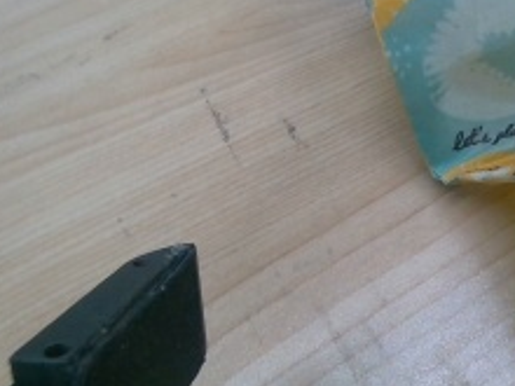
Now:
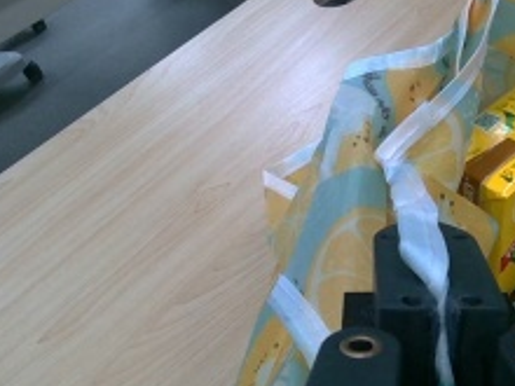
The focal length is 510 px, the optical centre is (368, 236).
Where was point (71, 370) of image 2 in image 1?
[194, 12]
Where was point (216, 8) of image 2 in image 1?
out of view
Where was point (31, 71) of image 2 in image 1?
out of view
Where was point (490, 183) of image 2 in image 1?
out of view
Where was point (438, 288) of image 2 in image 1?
moved
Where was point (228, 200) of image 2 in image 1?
out of view
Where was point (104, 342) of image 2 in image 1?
out of view
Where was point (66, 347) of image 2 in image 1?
out of view
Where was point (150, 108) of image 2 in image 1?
out of view
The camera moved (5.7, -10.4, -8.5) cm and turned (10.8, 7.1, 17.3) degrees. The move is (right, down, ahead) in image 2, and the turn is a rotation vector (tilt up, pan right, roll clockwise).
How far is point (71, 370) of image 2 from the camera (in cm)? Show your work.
In image 1: (194, 12)
Lens distortion: small
With the camera's turn undone = (194, 12) rotated by (-10.8, -7.1, -17.3) degrees = (86, 178)
Disparity in y = 178 − 370 = -192 px
Pixels from centre = 178 − 236 = -58 px
Depth = (focal length × move down − pixels from centre × move ahead) / disparity = (510 × (-10.4) − (-58) × (-8.5)) / (-192) = (-5304 − 493) / (-192) = -5797 / (-192) = 30.2 cm
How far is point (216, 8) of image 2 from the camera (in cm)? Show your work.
In image 1: out of view, so can't triangulate
Depth by eye ≈ 173.9 cm
